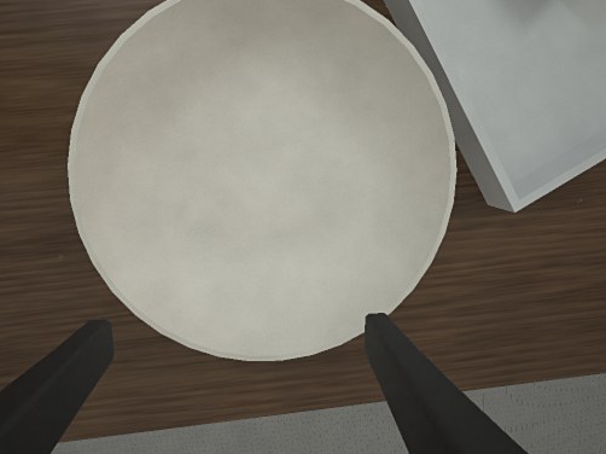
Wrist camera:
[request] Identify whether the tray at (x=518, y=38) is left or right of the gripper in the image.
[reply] I'm going with right.
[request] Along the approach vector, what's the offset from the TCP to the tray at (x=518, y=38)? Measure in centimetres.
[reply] Roughly 11.6 centimetres.
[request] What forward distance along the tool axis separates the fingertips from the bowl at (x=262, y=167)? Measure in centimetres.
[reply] 10.9 centimetres along the approach axis.
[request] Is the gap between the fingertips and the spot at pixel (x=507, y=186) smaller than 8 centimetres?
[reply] no
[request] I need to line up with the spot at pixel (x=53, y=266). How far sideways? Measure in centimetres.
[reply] My estimate is 12.4 centimetres to the left.
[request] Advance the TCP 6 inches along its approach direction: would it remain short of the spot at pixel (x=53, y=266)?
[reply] no
